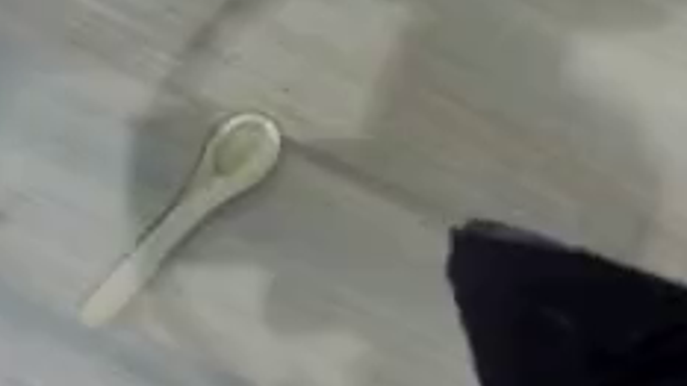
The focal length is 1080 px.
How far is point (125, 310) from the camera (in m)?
0.438
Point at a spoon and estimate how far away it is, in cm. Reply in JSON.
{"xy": [190, 210], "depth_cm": 42.6}
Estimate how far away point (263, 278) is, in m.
0.430
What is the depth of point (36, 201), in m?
0.433
